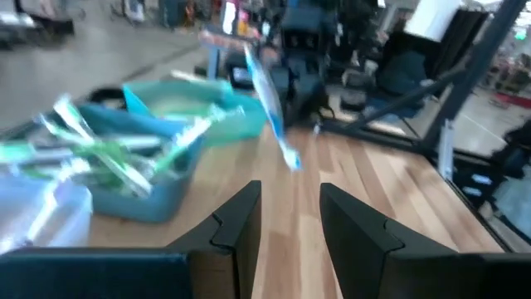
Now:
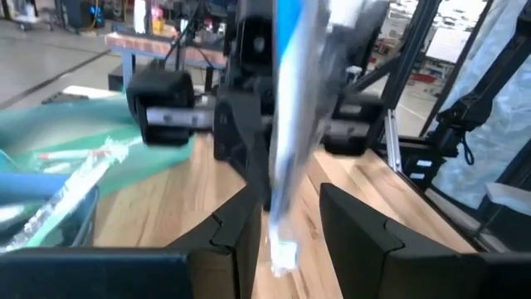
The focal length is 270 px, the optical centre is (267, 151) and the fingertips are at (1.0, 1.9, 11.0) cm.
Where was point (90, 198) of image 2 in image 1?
[198, 143]
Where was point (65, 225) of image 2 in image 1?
[178, 159]
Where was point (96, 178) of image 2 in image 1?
[203, 130]
